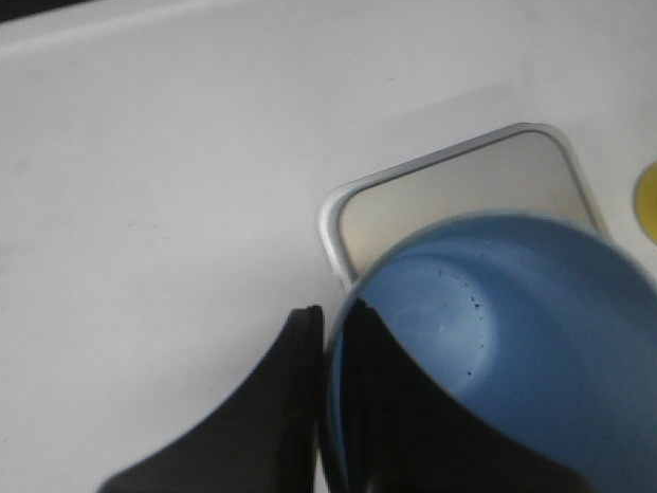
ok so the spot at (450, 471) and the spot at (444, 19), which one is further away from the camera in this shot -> the spot at (444, 19)
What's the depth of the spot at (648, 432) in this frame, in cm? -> 14.4 cm
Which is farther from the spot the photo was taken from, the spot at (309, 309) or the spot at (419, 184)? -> the spot at (419, 184)
